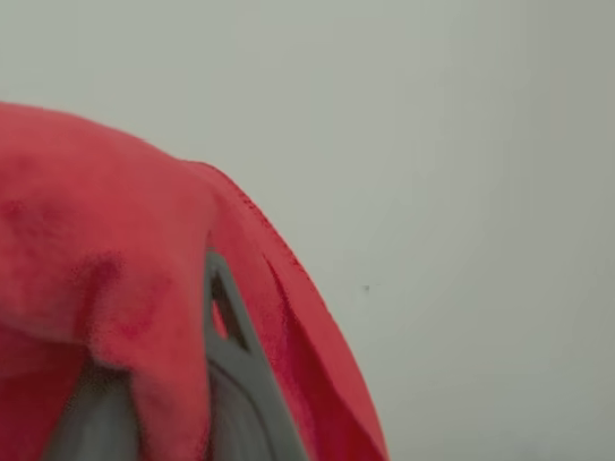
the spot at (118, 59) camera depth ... 0.325 metres
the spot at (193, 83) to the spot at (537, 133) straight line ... 0.335 metres
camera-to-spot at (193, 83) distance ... 0.357 metres
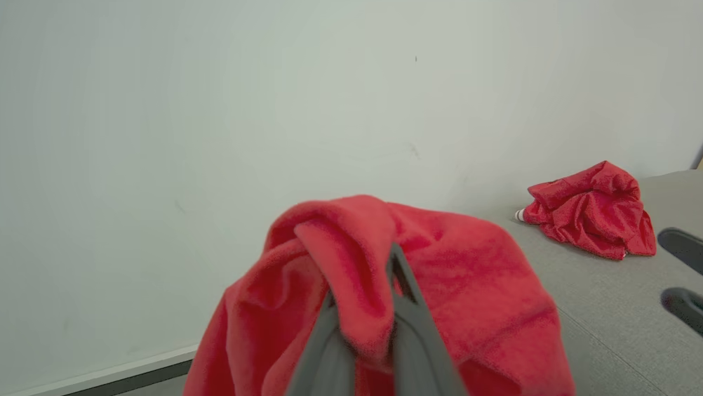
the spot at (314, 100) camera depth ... 0.577 metres
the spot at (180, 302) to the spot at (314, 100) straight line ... 0.434 metres
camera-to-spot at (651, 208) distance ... 0.652 metres
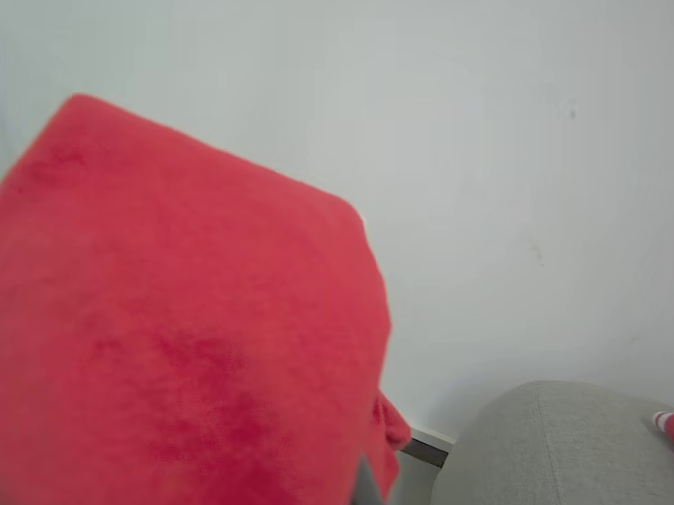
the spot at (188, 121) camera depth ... 0.619 metres
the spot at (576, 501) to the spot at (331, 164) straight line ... 0.470 metres
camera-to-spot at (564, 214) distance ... 0.533 metres
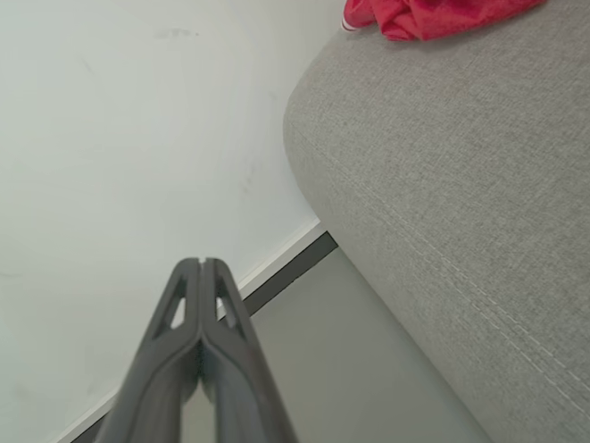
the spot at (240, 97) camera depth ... 0.595 metres
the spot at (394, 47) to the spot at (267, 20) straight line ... 0.267 metres
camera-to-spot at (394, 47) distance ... 0.351 metres
